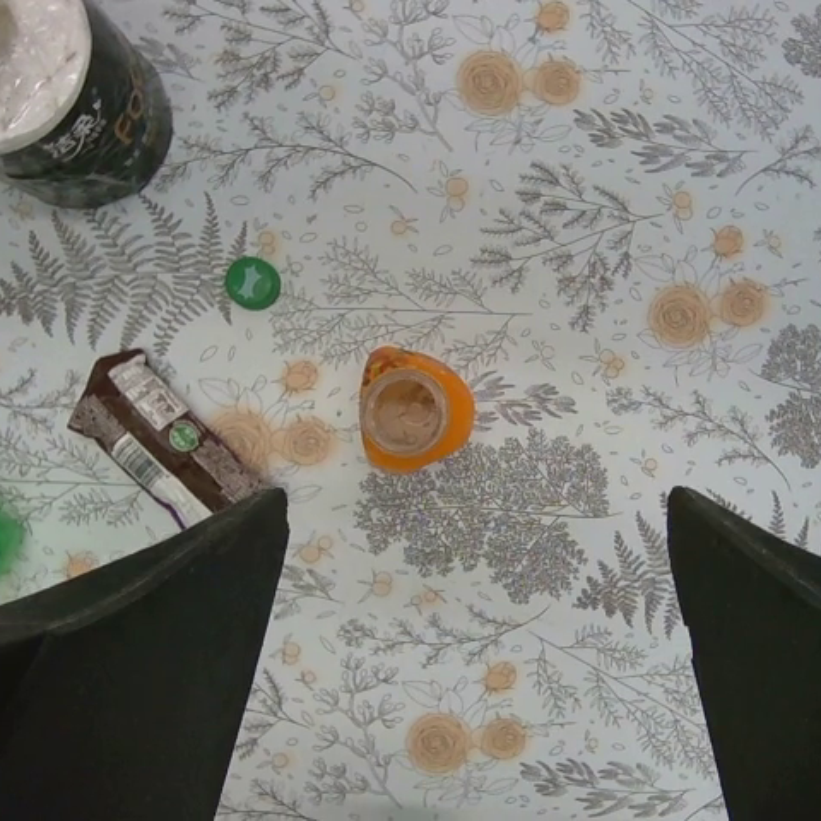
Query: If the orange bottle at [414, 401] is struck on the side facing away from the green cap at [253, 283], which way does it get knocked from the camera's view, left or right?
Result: left
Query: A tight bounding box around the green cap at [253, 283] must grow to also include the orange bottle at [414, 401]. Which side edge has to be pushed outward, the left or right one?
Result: right
